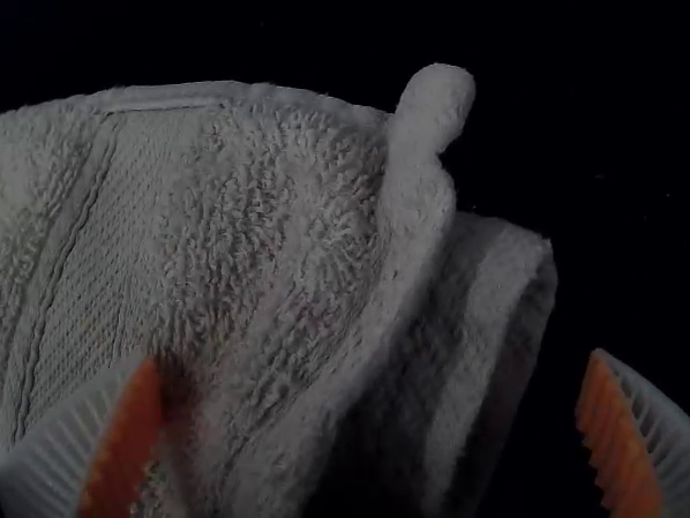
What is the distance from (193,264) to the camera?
136mm

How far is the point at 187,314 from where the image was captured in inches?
5.27

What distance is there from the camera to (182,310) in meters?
0.13

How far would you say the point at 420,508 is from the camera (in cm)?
12.2

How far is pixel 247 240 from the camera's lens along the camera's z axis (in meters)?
0.14

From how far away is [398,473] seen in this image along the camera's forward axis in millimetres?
122

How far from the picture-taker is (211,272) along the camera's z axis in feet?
0.44

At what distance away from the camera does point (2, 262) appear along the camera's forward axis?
141 millimetres

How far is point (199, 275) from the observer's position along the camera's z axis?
0.14 meters
